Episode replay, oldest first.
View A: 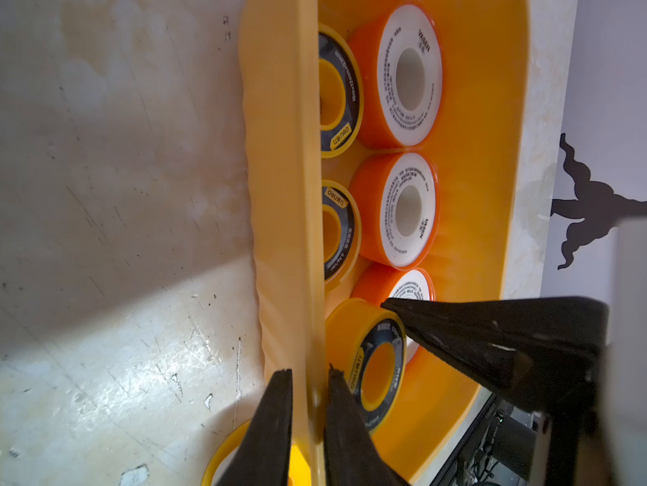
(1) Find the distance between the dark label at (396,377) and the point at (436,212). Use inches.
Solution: 4.3 inches
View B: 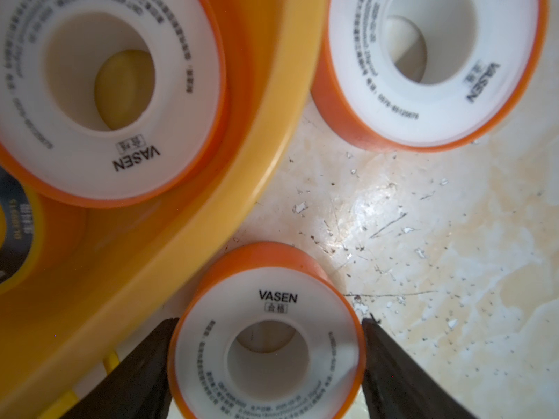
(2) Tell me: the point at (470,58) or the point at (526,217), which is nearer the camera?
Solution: the point at (470,58)
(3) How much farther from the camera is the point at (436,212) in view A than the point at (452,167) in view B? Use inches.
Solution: 3.6 inches
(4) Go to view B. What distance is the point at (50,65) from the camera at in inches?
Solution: 2.3 inches
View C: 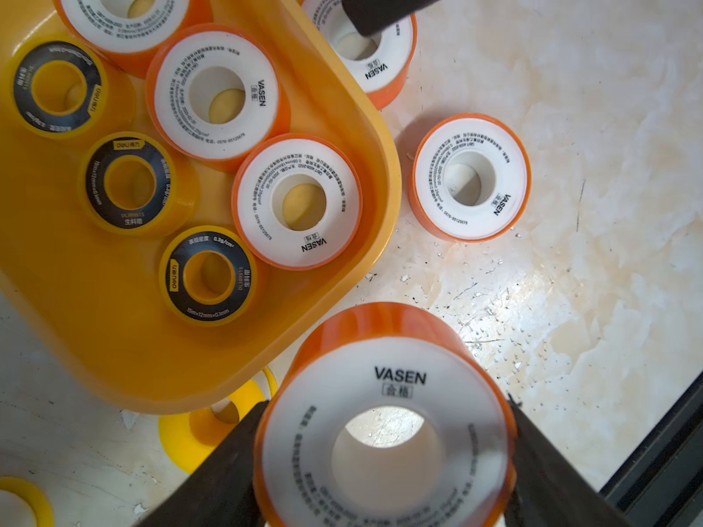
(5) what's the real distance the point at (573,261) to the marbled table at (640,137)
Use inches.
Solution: 3.7 inches
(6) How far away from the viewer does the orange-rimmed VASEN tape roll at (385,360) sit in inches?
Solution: 2.8 inches
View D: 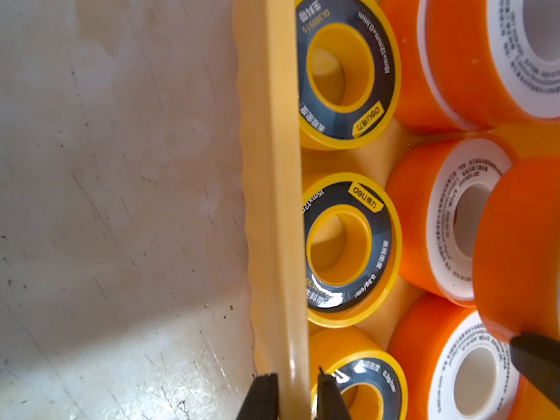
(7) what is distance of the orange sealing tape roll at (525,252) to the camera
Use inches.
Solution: 4.2 inches
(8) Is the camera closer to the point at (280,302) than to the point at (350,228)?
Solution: yes
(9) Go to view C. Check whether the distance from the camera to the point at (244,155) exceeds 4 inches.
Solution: yes
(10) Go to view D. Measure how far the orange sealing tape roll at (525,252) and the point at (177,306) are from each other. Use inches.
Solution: 4.7 inches
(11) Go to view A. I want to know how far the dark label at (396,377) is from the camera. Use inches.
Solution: 5.6 inches
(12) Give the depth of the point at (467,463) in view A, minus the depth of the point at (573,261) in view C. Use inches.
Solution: 8.6 inches
